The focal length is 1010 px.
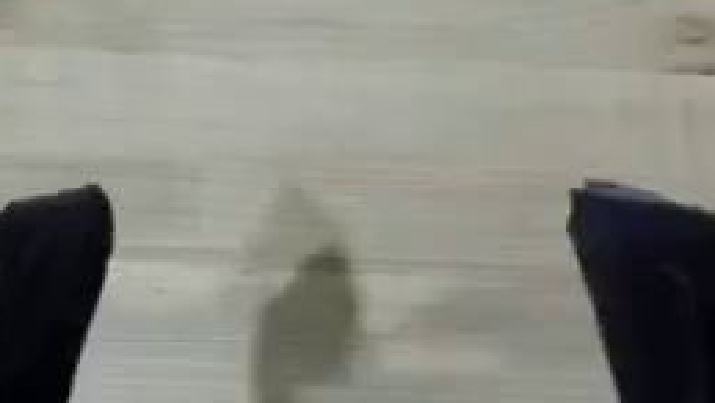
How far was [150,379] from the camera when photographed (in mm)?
417

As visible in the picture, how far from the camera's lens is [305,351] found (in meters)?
0.417

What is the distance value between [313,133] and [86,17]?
0.373ft

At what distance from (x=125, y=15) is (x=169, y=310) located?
13.1cm

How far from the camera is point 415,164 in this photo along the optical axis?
1.402 feet

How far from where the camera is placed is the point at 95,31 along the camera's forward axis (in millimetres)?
438

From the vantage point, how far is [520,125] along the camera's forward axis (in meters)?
0.429

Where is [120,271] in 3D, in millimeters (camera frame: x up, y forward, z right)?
(-29, 423, -100)

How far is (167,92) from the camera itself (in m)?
0.434

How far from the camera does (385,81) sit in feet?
1.420

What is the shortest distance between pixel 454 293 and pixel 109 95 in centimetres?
17.0

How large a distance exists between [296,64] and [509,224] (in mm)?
113

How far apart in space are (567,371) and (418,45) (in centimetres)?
14.9

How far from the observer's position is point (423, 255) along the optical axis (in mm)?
422

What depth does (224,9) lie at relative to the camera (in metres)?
0.438

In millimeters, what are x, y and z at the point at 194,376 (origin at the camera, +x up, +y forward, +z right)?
(-71, 417, -67)

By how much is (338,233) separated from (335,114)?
0.051 meters

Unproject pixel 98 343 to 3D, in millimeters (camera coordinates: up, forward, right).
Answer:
(-59, 419, -107)
